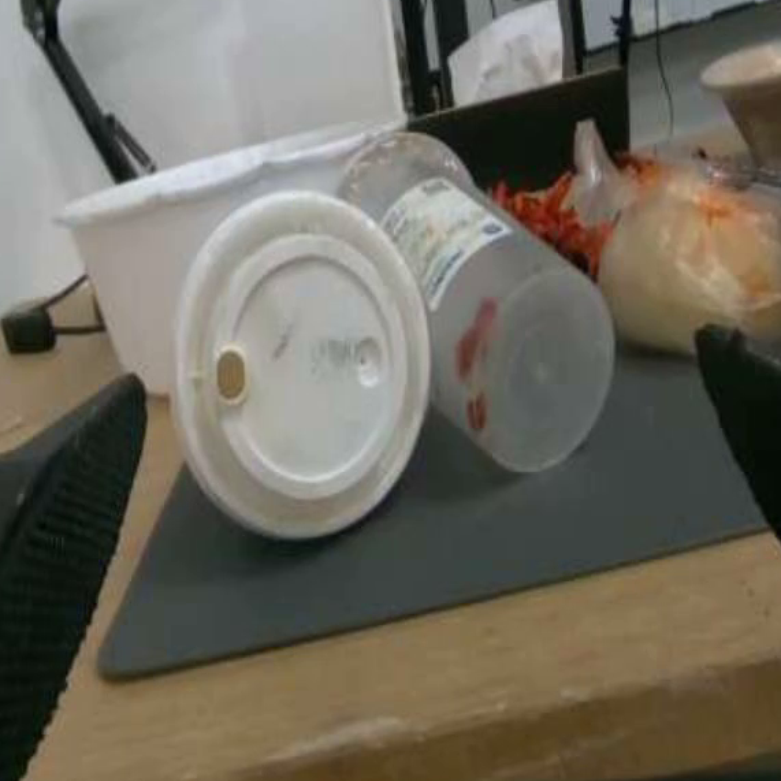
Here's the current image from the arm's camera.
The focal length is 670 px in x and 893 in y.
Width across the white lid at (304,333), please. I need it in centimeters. Around 8 cm across.
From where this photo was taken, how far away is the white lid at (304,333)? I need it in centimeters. I'd estimate 22 cm.
